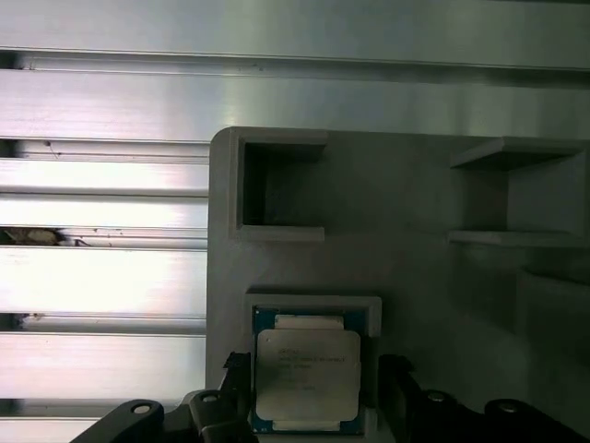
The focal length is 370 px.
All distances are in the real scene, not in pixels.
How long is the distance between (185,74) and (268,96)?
3.9cm

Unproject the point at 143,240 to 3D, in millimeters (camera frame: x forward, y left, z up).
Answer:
(169, 70, -7)

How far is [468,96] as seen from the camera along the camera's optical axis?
0.552 ft

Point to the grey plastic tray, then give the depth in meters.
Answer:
[415,202], 0.163 meters

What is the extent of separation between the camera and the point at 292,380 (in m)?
0.149

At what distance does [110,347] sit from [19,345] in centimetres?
4.2

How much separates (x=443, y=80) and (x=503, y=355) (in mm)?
131

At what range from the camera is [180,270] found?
16.8cm

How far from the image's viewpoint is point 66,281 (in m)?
0.167

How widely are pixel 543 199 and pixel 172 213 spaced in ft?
0.512

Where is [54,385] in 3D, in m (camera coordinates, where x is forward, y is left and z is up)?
(0.169, 0.112, -0.075)

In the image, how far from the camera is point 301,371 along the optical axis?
0.149 meters

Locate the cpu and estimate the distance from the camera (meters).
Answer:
(306, 369), 0.149 meters

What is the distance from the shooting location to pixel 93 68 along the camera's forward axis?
166 mm

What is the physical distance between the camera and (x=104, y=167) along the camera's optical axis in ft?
0.546

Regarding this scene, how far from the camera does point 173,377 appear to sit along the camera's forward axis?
0.169 meters
